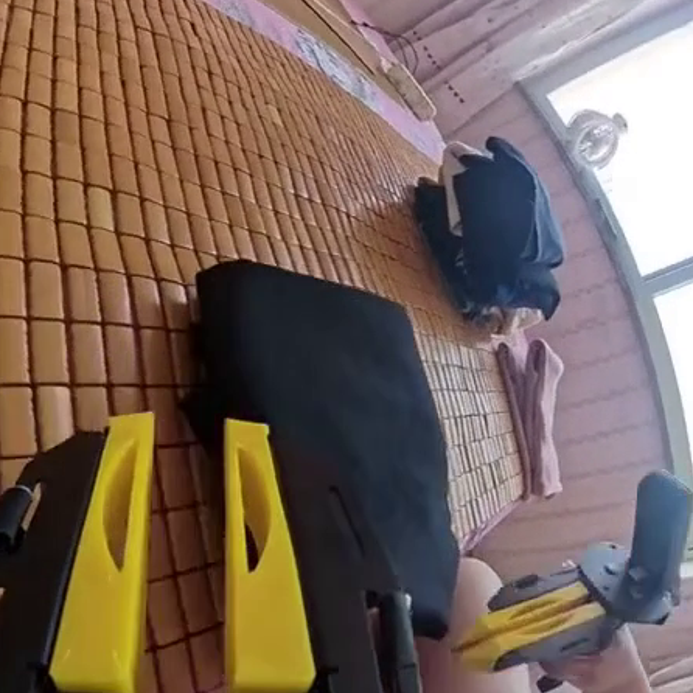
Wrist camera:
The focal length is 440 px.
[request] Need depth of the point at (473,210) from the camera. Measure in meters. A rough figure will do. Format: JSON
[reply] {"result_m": 0.89}
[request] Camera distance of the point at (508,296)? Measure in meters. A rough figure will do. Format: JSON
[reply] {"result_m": 0.88}
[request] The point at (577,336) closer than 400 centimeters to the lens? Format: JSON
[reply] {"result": true}
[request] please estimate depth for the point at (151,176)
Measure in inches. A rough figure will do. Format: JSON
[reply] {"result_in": 16}
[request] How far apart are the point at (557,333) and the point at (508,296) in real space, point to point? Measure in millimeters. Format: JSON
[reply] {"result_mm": 1383}
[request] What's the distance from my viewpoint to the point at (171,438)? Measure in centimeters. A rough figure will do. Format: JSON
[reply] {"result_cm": 31}
